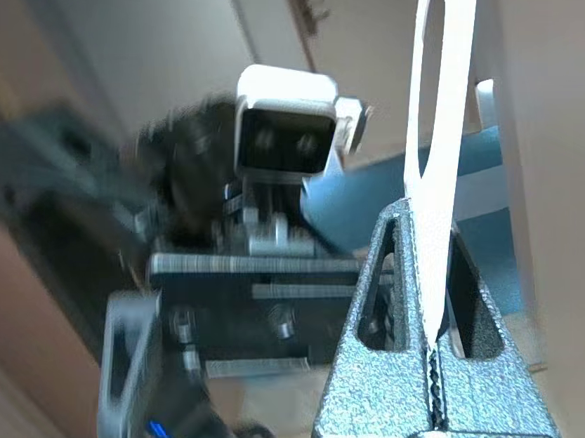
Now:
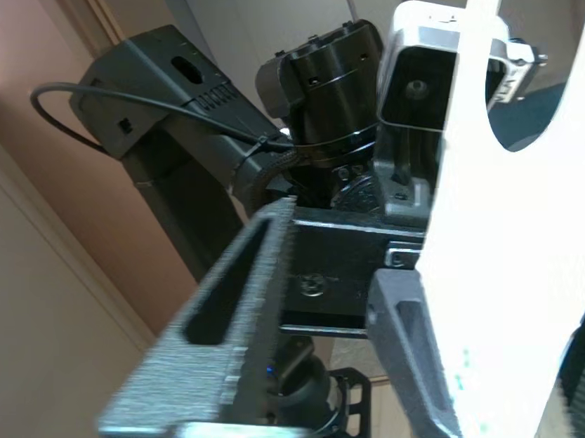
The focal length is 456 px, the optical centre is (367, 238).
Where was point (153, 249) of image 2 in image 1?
[41, 316]
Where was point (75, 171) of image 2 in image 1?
out of view
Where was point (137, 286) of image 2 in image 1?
[21, 358]
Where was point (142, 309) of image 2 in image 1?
[27, 383]
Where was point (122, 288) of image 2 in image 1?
[2, 362]
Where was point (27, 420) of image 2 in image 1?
out of view
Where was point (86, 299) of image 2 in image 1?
out of view
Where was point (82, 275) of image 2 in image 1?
out of view
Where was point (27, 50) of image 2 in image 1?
out of view
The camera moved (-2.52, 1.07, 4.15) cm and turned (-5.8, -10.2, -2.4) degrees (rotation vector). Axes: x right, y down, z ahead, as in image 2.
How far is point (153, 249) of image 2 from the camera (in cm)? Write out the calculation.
Same point in image 1: (41, 316)
Lens distortion: small
Without the rotation = (41, 316) rotated by (5.8, 10.2, 2.4) degrees = (152, 253)
Disparity in y = 253 − 249 = 4 px, too small to triangulate
Estimated depth ≈ 104.2 cm
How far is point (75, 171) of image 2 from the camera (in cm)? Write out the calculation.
Same point in image 1: out of view, so can't triangulate
Estimated depth ≈ 94.6 cm
